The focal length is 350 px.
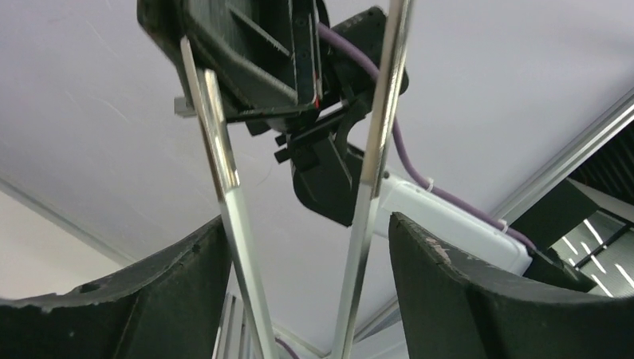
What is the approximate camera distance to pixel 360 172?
0.27 m

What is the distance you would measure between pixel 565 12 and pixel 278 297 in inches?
29.25

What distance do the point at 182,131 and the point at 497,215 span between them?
24.86 inches

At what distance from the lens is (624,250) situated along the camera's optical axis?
12.019 ft

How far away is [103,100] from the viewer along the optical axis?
53.9 centimetres

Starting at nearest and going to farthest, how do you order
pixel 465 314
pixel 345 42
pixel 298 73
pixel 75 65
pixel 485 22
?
pixel 465 314, pixel 298 73, pixel 345 42, pixel 75 65, pixel 485 22

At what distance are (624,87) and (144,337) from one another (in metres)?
0.87

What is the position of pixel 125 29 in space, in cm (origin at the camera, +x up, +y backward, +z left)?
(22.5, -50.8, 28.7)

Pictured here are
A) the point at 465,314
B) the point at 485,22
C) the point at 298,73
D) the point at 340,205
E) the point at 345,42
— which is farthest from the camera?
the point at 485,22

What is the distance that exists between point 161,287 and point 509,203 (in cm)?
76.2

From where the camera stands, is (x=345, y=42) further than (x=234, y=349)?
No

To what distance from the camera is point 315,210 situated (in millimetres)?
277

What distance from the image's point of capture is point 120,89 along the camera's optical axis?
537mm

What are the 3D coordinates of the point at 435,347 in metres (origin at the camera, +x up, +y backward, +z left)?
(-0.045, -0.093, -0.032)

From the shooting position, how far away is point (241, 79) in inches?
5.28

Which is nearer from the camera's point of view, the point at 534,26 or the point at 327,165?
the point at 327,165

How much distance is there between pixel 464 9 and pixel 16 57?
697 mm

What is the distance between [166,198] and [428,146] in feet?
1.59

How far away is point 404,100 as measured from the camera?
1.973 ft

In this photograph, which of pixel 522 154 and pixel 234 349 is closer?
pixel 234 349

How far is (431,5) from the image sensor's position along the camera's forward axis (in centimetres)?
55.0

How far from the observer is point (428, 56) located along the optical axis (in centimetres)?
58.0

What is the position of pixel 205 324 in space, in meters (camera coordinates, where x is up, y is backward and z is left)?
(-0.045, -0.107, 0.035)
